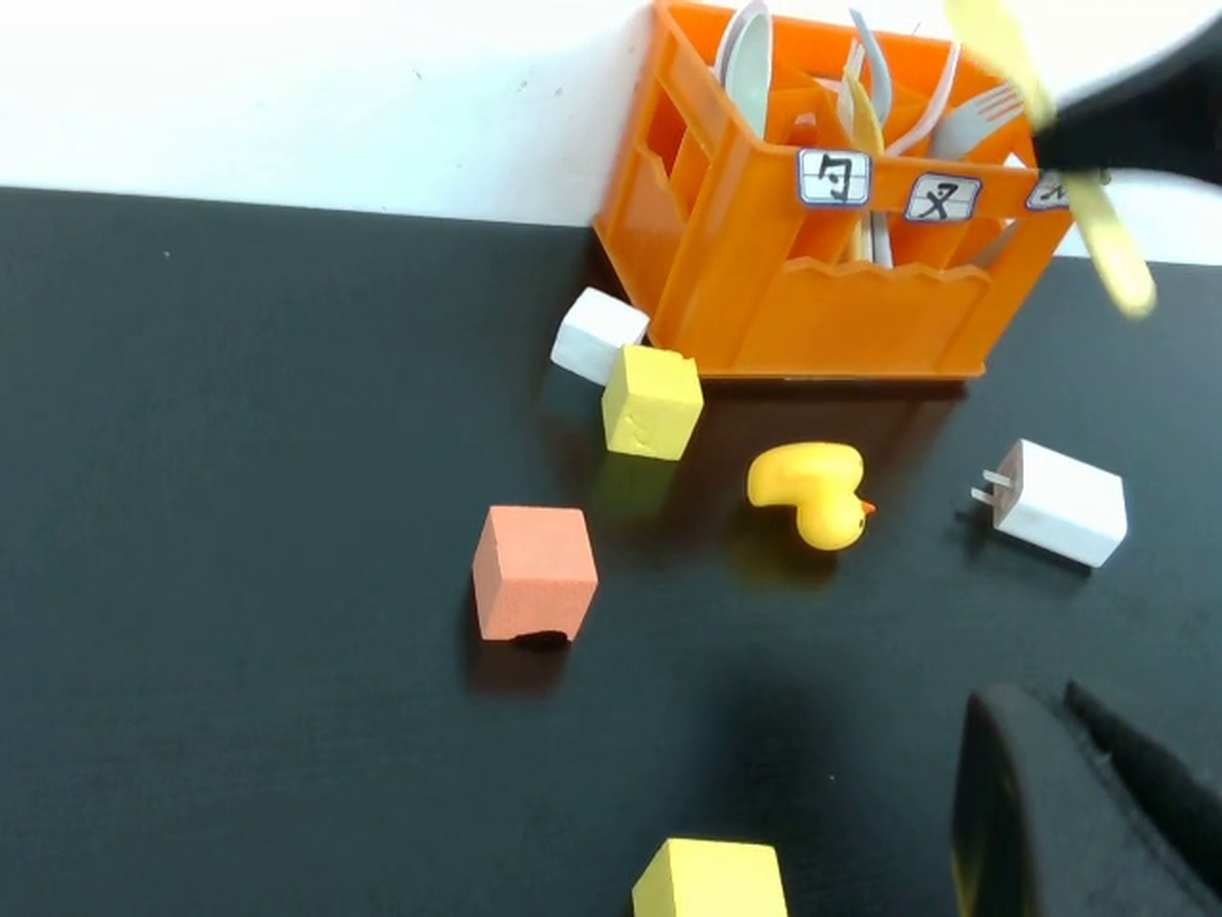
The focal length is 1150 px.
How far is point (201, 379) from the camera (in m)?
0.490
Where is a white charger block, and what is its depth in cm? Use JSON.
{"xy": [600, 325], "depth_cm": 55.3}
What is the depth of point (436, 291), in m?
0.581
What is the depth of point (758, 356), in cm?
59.0
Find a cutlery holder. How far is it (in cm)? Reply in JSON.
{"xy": [739, 276], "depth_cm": 54.5}
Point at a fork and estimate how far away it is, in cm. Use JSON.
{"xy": [982, 115], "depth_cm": 56.5}
